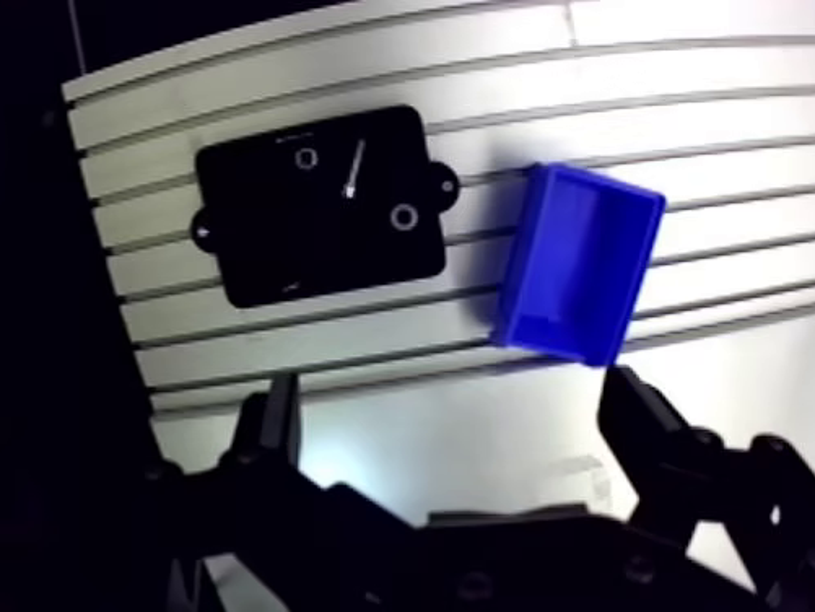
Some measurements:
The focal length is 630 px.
Q: If the photo were rotated 180 degrees, which side would the empty blue bin at pixel (578, 261) end up on, right or left?
(A) right (B) left
A: B
Q: Where would you grab the empty blue bin at pixel (578, 261), its right or left side, to pull it in toward the middle of the image?
(A) right (B) left
A: B
